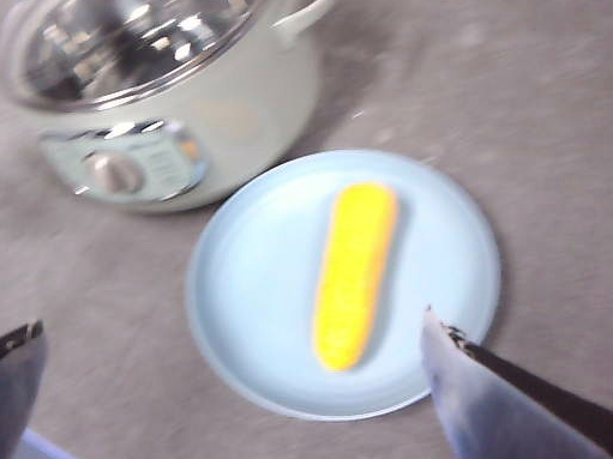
**Looking at this photo, which direction (right or left) should the gripper shift to line up with the light-blue plate at (254, 269)?**
Right

**Determine whether the gripper fingers lie to the left or right of the corn in image coordinates.**
Left

